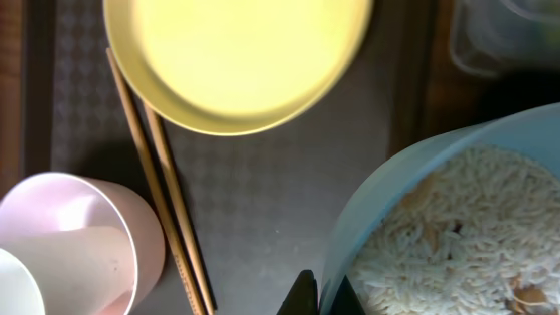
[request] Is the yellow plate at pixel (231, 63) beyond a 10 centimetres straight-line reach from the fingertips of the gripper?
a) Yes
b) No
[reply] a) Yes
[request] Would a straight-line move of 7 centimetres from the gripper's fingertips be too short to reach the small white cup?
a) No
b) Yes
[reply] b) Yes
